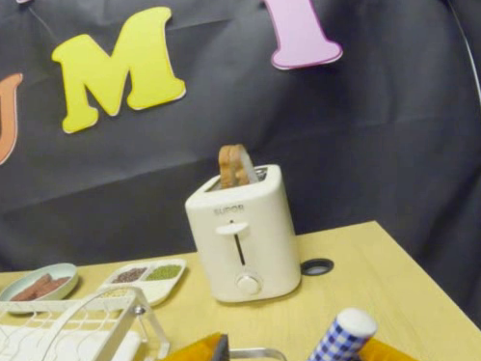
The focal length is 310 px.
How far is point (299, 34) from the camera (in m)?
0.600
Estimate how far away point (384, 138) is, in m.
0.680
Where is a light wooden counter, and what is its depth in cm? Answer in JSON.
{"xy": [399, 312], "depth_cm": 30.9}
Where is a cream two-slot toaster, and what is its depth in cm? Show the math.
Position in the image: (244, 239)
Endpoints: (197, 248), (292, 225)
Span in pixels = √((292 − 197)² + (248 − 225)²) = 98 px
True span ≈ 12.1 cm
Distance = focal length × true span ÷ span in pixels = 310 × 12.1 ÷ 98 = 38.3 cm
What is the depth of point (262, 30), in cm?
59.7
